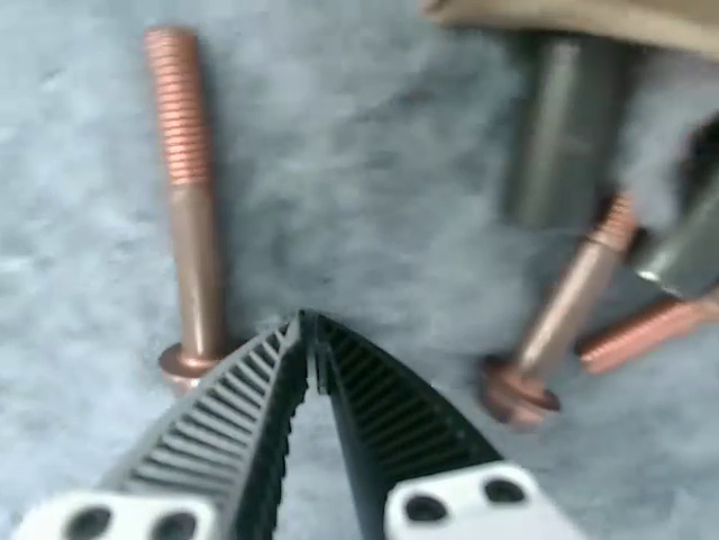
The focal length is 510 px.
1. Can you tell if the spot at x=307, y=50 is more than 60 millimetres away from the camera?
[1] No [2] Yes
2
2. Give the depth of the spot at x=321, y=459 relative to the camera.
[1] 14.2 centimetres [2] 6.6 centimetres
1
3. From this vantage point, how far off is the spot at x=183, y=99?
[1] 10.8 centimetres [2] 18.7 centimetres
1
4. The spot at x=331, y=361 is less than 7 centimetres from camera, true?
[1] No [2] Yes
1
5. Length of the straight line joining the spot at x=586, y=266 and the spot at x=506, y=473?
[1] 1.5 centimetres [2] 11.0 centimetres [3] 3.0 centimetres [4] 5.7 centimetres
4
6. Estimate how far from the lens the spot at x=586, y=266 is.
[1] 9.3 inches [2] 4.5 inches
2
